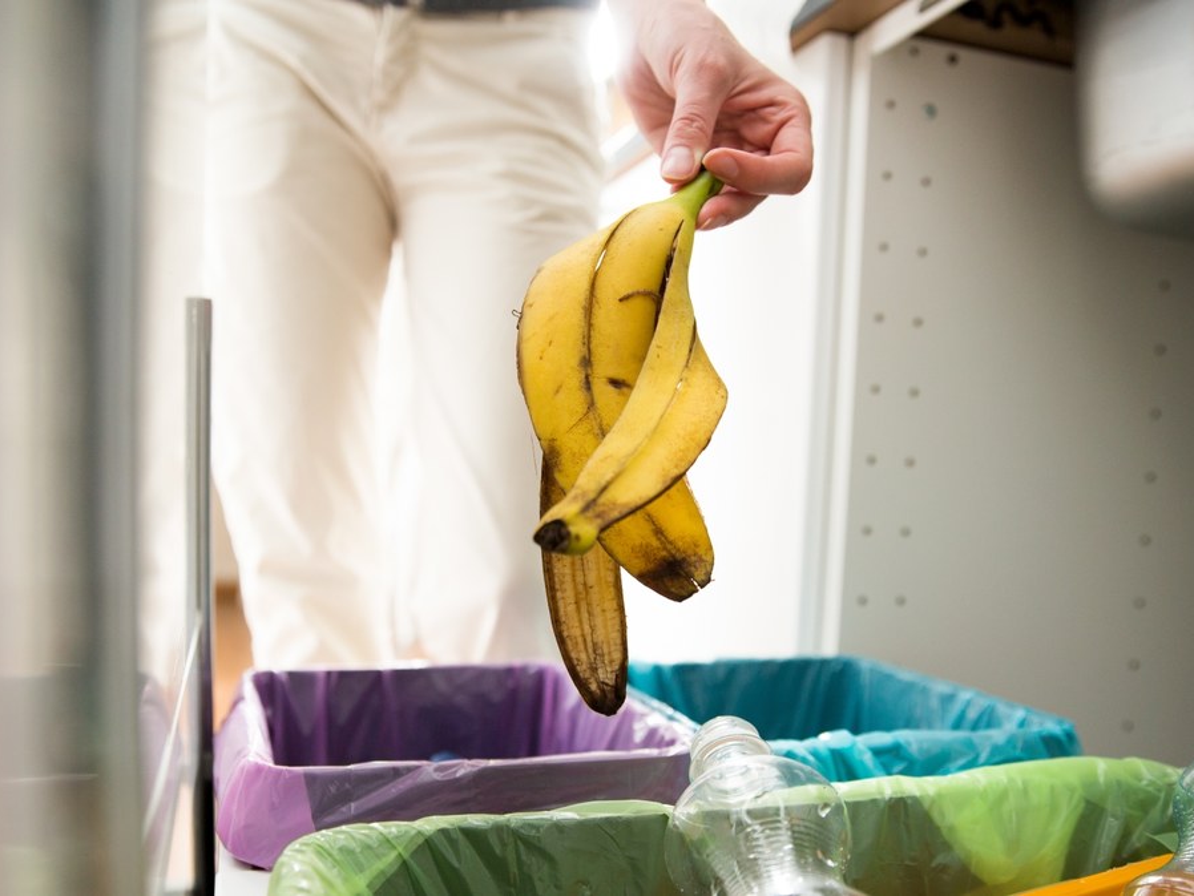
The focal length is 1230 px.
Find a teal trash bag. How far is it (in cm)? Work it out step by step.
Position in the image: (858, 714)
Endpoints: (630, 681), (1078, 749)
Span in pixels = √((1078 - 630)² + (749 - 681)²) = 453 px
Actual span ≈ 26.3 cm
Distance = focal length × actual span / span in pixels = 1230 × 26.3 / 453 = 71.4 cm
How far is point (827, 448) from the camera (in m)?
0.76
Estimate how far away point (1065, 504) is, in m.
0.79
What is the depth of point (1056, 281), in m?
0.78
